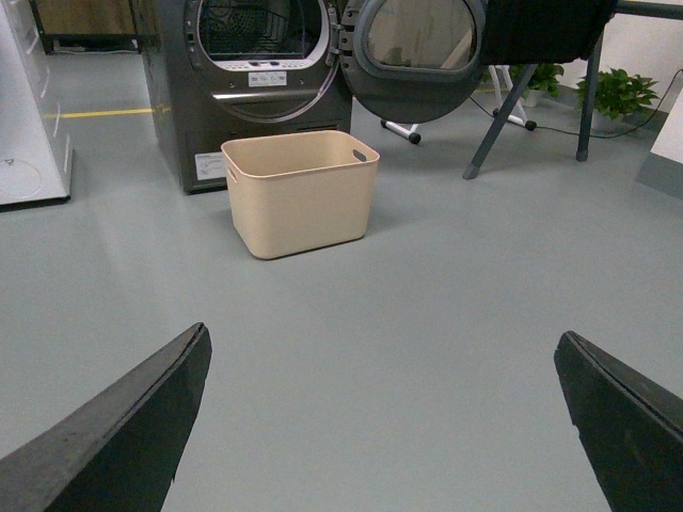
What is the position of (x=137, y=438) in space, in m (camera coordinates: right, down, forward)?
(-0.034, 0.030, 0.071)

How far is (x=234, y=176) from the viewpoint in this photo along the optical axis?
104.1cm

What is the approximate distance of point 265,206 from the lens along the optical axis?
100.7 cm

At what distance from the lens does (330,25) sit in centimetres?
124.2

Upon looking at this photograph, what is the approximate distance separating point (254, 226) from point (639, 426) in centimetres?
100.9

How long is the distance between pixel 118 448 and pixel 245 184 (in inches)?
37.98

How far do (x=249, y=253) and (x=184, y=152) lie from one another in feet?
1.295

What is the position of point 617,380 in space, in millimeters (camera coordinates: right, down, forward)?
(53, 22, 80)

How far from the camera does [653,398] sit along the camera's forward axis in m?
0.075

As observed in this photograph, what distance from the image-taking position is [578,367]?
9.1cm

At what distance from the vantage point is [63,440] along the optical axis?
0.064 m

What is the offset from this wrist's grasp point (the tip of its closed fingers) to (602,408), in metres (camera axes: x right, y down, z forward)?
(0.043, 0.008, -0.018)

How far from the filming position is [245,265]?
3.519ft

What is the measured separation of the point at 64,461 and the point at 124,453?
10mm

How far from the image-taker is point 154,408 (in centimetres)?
7.6

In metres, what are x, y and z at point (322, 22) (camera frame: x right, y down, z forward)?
(-0.054, -0.712, 1.257)

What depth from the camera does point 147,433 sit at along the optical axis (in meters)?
0.075

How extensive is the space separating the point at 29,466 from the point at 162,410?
0.023m

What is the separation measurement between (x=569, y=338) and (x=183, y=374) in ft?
0.279
